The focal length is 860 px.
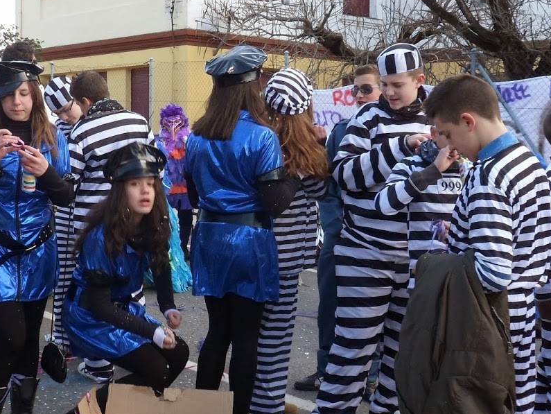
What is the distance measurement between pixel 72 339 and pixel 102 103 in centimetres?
135

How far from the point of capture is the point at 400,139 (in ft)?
12.9

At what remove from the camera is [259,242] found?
4.02 metres

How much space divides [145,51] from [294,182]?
56.8 ft

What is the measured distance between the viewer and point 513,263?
9.49 feet

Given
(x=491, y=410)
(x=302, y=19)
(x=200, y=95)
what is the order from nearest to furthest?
(x=491, y=410) → (x=302, y=19) → (x=200, y=95)

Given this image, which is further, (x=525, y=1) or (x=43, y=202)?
(x=525, y=1)

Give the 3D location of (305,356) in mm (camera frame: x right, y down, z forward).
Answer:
(208, 1075, 6230)

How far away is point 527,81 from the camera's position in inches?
374

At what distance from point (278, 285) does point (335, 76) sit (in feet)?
45.9

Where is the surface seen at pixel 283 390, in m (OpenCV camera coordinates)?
(0.04, 0.95, 4.50)

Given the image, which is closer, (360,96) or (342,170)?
(342,170)

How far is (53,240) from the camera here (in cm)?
403

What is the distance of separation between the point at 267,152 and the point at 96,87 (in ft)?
5.65

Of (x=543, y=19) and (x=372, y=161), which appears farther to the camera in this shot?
(x=543, y=19)

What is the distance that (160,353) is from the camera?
12.7 ft

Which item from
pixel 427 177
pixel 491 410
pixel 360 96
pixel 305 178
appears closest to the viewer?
pixel 491 410

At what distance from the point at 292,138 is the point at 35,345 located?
5.31 feet

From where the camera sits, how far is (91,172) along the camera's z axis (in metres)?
4.68

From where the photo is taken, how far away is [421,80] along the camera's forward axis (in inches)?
159

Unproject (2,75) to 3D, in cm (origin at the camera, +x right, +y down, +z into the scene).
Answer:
(-129, -62, 394)

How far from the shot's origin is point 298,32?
1960 cm

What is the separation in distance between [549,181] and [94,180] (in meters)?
2.43
